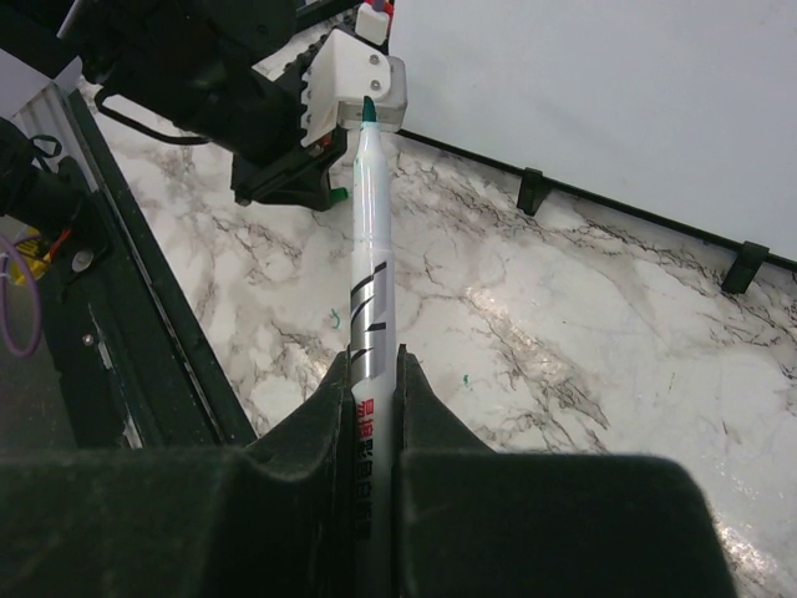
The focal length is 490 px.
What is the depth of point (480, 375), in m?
0.347
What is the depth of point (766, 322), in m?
0.297
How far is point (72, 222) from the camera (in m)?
0.562
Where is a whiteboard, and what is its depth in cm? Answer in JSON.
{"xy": [651, 105], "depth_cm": 29.7}
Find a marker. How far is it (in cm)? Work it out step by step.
Location: (371, 351)
Opposite edges: (350, 347), (396, 347)
Size in the image = 396 - 350 = 46 px
Physical size ≈ 1.0 cm
Distance = focal length · physical size / size in the image = 490 · 1.0 / 46 = 10.7 cm
